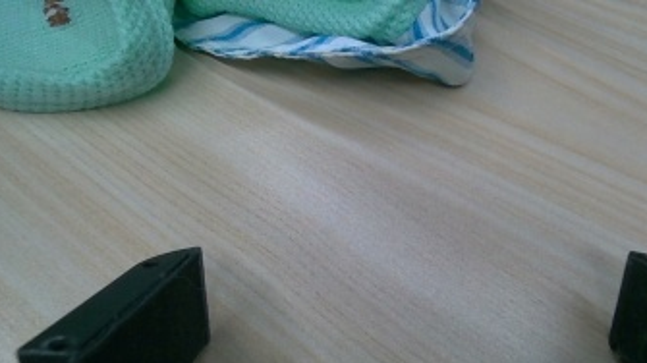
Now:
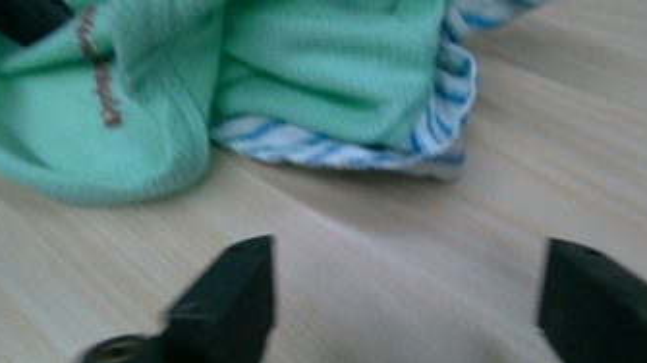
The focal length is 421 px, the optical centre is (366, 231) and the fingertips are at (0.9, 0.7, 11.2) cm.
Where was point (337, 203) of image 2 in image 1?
[327, 110]
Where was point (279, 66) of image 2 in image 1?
out of view
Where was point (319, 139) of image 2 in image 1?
[306, 38]
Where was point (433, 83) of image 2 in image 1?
out of view
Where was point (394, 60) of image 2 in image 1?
out of view
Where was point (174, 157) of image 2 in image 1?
[131, 44]
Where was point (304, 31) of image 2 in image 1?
out of view
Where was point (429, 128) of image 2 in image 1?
[434, 17]
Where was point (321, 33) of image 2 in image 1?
out of view
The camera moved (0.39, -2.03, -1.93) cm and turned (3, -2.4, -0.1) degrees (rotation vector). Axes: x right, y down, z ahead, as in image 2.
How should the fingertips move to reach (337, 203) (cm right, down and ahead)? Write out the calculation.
In image 1: (327, 110)
Lens distortion: small
With the camera's turn undone = (327, 110) rotated by (-3, 2.4, 0.1) degrees = (345, 134)
Disparity in y = 134 - 203 = -69 px
Pixels from centre = 134 - 231 = -97 px
Depth = (focal length · move down - pixels from centre · move ahead) / disparity = (421 · (-2.03) - (-97) · (-1.93)) / (-69) = (-854.63 - 187.21) / (-69) = -1041.84 / (-69) = 15.1 cm
Right of the camera = (x - centre x) · depth / focal length = (337 - 366) · 15.1 / 421 = -1.0 cm
Down from the camera = (y - centre y) · depth / focal length = (203 - 231) · 15.1 / 421 = -1.0 cm
From the fingertips = (right, down, depth) - fingertips = (-1.0, -1.0, 15.1) - (0.9, 0.7, 11.2) = (-1.9, -1.7, 3.9) cm
Would the fingertips close on that exact spot? no
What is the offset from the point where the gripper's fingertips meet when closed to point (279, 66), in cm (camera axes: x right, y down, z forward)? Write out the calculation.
In image 1: out of view, so can't triangulate
Estimated depth ≈ 15.7 cm
Right of the camera = (x - centre x) · depth / focal length = (279 - 366) · 15.7 / 421 = -3.2 cm
Down from the camera = (y - centre y) · depth / focal length = (66 - 231) · 15.7 / 421 = -6.2 cm
From the fingertips = (right, down, depth) - fingertips = (-3.2, -6.2, 15.7) - (0.9, 0.7, 11.2) = (-4.1, -6.9, 4.5) cm
Would the fingertips close on that exact spot? no
